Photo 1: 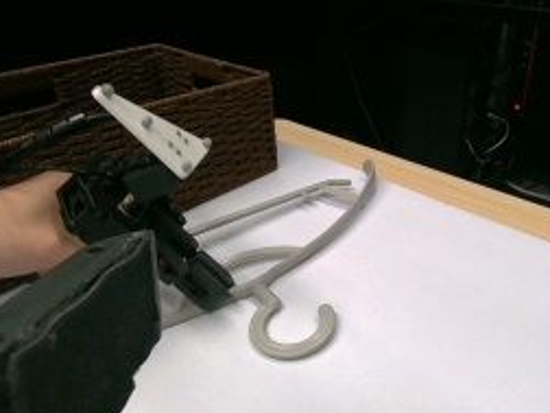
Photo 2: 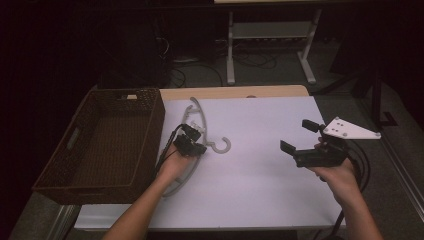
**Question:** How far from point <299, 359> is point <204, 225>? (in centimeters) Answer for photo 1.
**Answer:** 19.3 cm

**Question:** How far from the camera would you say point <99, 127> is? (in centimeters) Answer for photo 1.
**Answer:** 45.3 cm

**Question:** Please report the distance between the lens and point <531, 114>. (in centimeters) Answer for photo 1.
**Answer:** 161.3 cm

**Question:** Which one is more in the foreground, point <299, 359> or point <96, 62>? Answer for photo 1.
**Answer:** Point <299, 359>

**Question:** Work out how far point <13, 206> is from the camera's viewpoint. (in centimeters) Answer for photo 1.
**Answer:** 32.9 cm

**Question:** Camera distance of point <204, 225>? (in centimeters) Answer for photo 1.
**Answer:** 48.5 cm

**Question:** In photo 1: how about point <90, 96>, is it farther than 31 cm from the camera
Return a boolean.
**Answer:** True

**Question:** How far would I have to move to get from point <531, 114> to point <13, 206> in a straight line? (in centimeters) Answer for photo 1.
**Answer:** 172.1 cm

